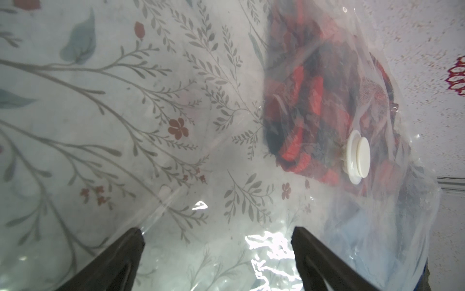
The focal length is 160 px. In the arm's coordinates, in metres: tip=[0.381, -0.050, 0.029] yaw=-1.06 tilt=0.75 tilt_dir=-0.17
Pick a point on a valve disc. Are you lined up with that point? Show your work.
Valve disc: pixel (358, 156)
Spot straight below the gripper: (203, 221)
Error right in the image ≈ 0.150 m
Error up in the image ≈ 0.044 m
Image right, in the arm's axes = (cos(yaw), sin(yaw)) = (cos(-1.06), sin(-1.06)) = (0.489, -0.872)
Image up, in the arm's axes = (-sin(yaw), cos(yaw)) = (0.872, 0.489)
Move = error right × image right + error up × image up = 0.150 × (0.489, -0.872) + 0.044 × (0.872, 0.489) = (0.112, -0.109) m
Goal = tip + move = (0.381, -0.050) + (0.112, -0.109) = (0.493, -0.159) m
Distance to move = √(0.112² + (-0.109)²) = 0.156 m
Lined up (within 0.02 m)? 0.156 ≥ 0.02, so no
